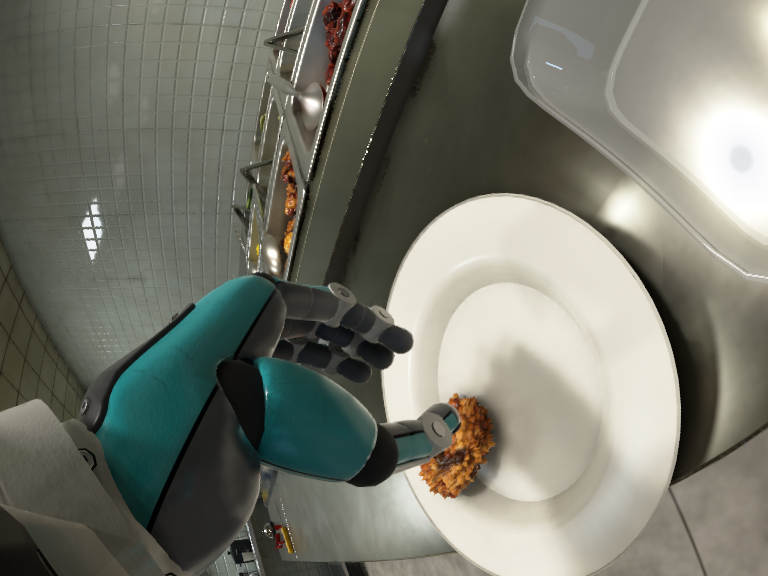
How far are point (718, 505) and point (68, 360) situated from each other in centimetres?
450.5

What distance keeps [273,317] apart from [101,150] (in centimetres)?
227.4

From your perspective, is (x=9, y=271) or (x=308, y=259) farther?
(x=9, y=271)

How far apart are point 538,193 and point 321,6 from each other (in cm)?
52.9

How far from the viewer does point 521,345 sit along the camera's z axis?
0.506ft

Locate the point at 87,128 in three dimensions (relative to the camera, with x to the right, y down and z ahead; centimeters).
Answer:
(-164.8, -88.6, 134.8)

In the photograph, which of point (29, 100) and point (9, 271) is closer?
point (29, 100)

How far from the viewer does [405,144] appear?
25.1 cm

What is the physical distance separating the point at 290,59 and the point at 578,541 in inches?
37.06

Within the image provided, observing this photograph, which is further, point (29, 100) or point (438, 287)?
point (29, 100)

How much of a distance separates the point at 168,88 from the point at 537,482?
2.099 m

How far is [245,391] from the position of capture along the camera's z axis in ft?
0.174

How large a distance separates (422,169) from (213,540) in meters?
0.233

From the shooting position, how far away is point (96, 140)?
1.425m

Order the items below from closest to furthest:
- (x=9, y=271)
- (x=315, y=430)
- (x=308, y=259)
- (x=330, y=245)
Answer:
(x=315, y=430)
(x=330, y=245)
(x=308, y=259)
(x=9, y=271)

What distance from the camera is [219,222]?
7.208ft

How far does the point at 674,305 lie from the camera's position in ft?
0.307

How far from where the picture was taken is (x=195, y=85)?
4.852ft

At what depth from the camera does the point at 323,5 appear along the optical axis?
438 mm

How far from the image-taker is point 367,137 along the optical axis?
278 mm

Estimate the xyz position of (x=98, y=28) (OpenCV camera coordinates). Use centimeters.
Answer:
(-140.0, -127.2, 99.9)

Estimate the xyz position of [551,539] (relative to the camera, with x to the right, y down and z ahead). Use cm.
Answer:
(7.0, 10.6, 11.2)

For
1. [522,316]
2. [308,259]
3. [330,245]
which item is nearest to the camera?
[522,316]
